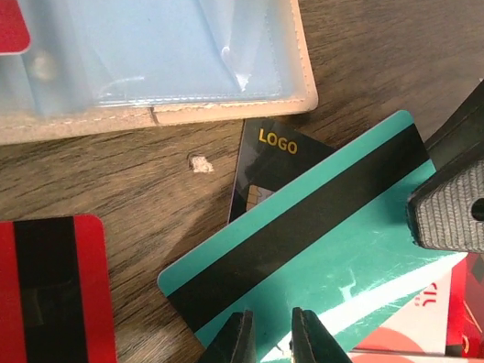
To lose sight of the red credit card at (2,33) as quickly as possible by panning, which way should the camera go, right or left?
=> right
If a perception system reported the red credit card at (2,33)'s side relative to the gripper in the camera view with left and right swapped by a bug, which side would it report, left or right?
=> right
